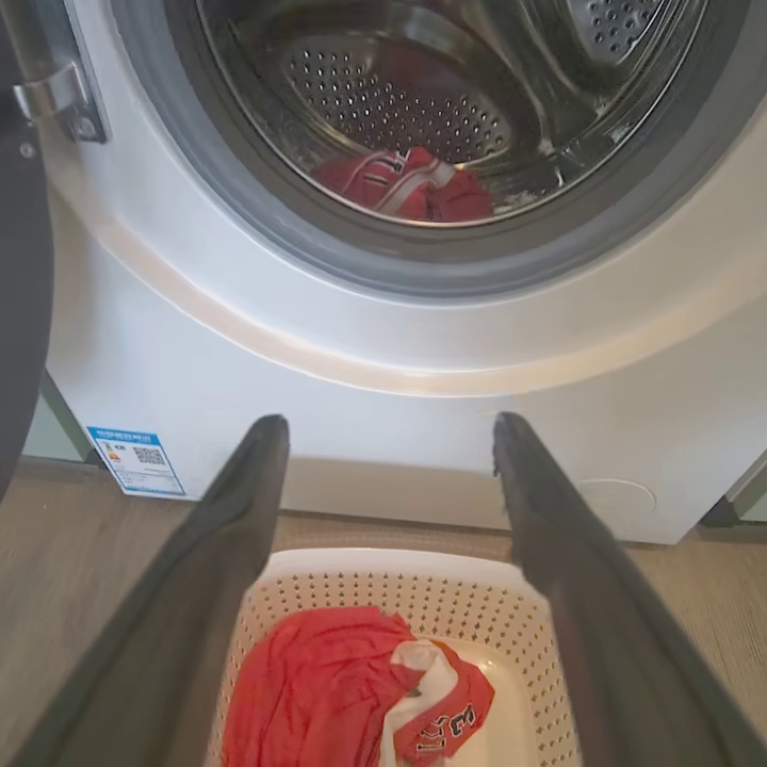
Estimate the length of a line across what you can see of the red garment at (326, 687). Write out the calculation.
True size ≈ 14.3 cm
Edges: (235, 687), (413, 687)
Size in pixels = 413 - 235 = 178 px
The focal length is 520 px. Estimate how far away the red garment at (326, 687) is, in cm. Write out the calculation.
Distance from the camera = focal length · true size / size in pixels = 520 · 14.3 / 178 = 41.8 cm
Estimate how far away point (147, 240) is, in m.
0.34
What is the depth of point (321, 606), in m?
0.46
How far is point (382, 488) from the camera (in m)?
0.51
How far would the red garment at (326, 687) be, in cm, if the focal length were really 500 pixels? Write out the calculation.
Distance from the camera = focal length · true size / size in pixels = 500 · 14.3 / 178 = 40.2 cm
